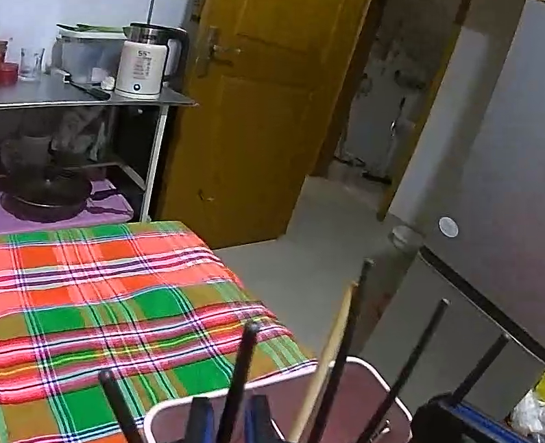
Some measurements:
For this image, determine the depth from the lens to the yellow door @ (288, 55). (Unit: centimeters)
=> roughly 165 cm
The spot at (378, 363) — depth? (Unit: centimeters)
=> roughly 123 cm
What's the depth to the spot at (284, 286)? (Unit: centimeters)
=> roughly 188 cm
